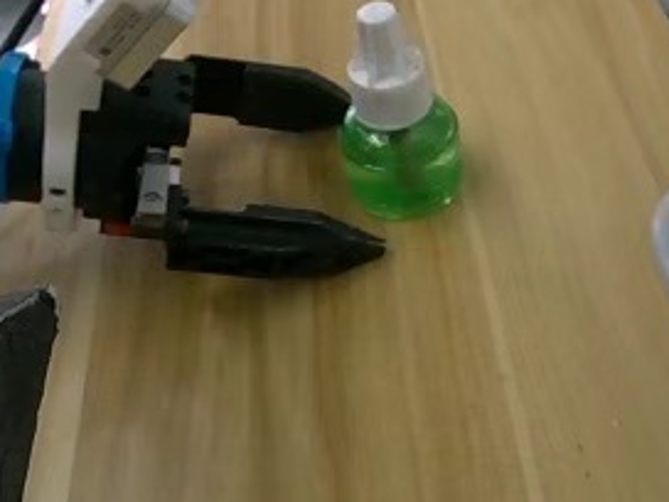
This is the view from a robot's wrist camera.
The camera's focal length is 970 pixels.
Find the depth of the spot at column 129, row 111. 332 mm
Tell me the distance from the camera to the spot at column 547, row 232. 345 mm
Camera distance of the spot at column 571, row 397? 301 mm
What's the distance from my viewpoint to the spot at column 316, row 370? 324 mm
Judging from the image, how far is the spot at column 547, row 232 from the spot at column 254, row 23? 204 mm
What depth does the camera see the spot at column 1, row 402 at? 86 mm
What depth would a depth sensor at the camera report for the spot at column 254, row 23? 475 mm
